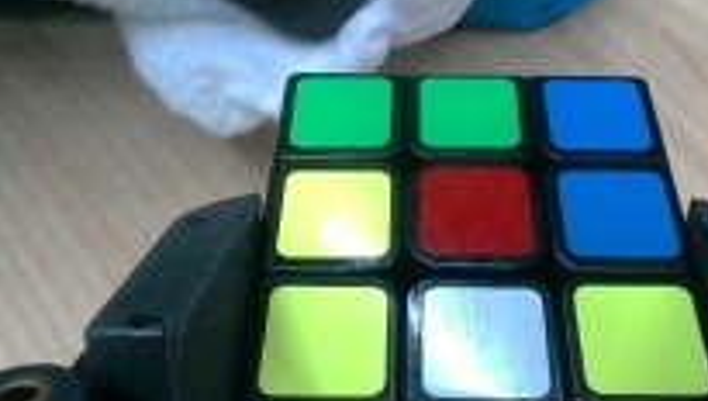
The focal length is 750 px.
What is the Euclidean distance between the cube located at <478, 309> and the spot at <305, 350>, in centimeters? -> 1.8 centimeters
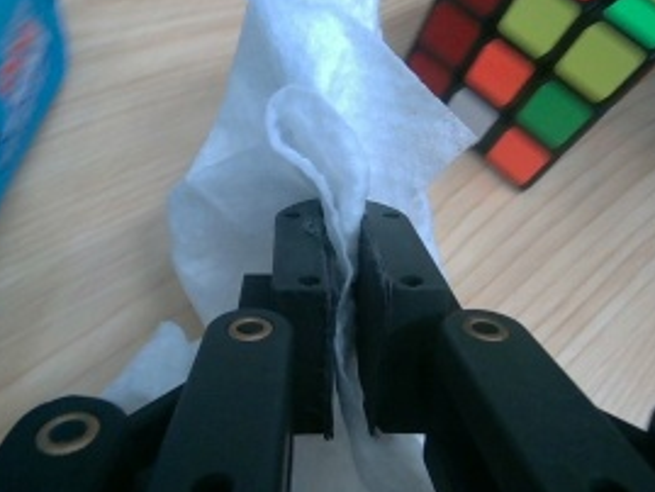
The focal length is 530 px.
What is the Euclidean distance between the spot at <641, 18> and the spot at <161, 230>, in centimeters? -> 12.6 centimeters
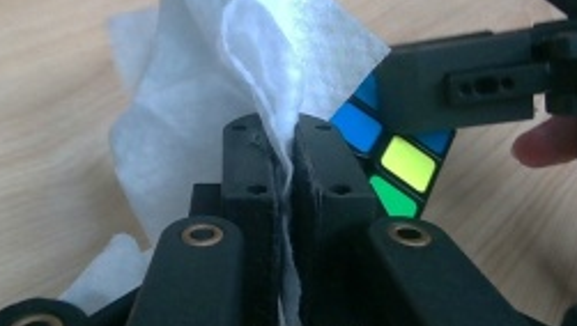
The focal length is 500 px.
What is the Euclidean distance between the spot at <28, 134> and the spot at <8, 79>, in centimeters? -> 2.7 centimeters
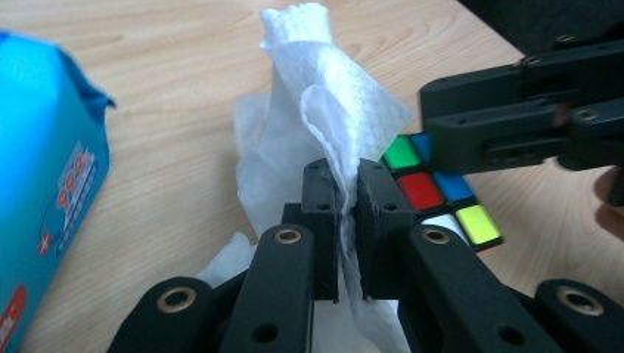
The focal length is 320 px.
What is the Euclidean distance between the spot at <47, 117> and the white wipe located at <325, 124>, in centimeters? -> 7.9 centimeters
